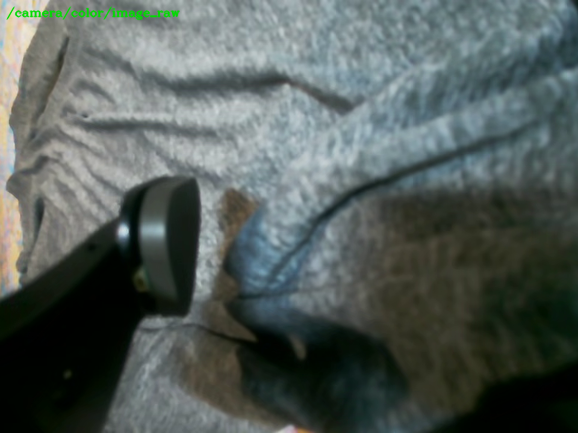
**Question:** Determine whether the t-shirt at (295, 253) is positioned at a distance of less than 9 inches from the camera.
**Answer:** yes

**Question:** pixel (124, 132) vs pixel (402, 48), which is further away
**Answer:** pixel (124, 132)

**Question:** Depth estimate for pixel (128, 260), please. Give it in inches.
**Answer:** about 3.0 inches

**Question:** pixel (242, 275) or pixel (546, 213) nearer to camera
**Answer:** pixel (546, 213)

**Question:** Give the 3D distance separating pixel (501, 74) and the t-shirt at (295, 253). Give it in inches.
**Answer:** about 2.7 inches

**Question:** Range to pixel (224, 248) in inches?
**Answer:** about 5.6 inches

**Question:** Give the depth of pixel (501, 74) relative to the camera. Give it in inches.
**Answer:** about 3.2 inches

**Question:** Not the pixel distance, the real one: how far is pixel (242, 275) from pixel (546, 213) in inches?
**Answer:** about 3.3 inches

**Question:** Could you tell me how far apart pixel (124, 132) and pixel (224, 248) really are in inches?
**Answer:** about 5.3 inches

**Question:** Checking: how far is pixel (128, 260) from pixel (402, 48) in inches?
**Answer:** about 3.8 inches

